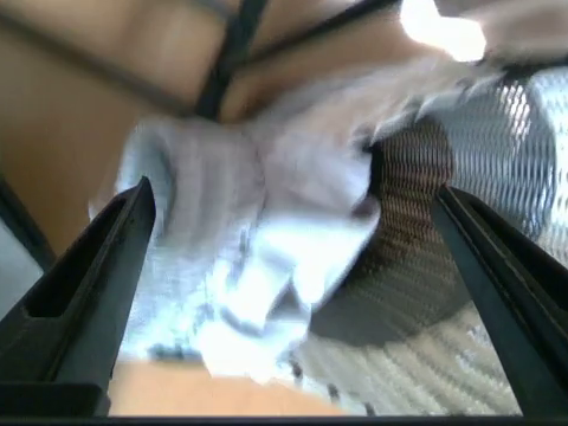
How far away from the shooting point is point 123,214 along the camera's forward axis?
130 mm

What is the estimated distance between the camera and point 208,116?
66.5cm

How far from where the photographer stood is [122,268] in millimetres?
122

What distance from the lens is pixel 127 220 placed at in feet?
0.426

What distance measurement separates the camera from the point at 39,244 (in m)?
0.372

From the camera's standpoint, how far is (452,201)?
0.149m

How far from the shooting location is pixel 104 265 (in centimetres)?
10.9

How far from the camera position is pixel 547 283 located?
0.109 meters

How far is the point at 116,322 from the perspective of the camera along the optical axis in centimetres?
11.6

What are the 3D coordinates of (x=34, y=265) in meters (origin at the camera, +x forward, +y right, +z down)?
(0.374, -0.251, 0.053)

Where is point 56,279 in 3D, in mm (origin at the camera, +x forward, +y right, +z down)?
(108, -66, 19)

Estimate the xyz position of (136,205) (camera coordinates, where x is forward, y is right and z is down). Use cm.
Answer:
(13.9, -5.4, -0.3)
